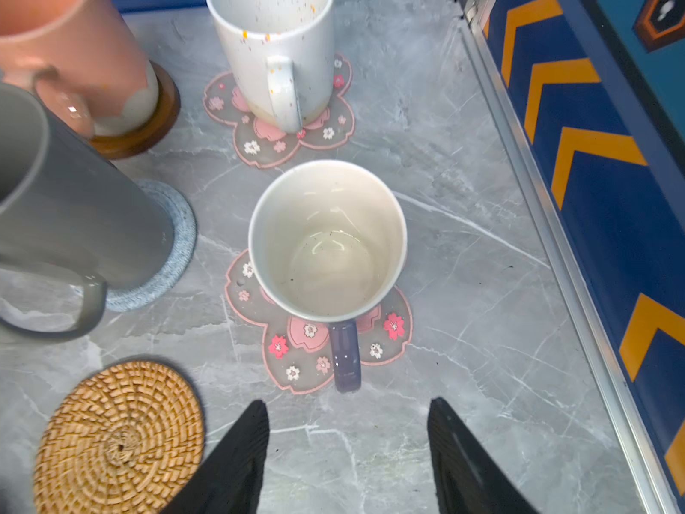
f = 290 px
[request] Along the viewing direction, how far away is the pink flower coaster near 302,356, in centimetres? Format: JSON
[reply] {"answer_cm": 22.5}
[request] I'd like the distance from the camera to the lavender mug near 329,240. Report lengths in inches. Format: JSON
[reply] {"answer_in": 9.7}
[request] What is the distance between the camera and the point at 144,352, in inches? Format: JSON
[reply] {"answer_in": 8.9}
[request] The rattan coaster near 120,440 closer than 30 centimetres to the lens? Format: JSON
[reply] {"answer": true}
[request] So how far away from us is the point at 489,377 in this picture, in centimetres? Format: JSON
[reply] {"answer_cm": 22.3}
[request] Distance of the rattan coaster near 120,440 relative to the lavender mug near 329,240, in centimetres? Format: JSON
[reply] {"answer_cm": 19.6}
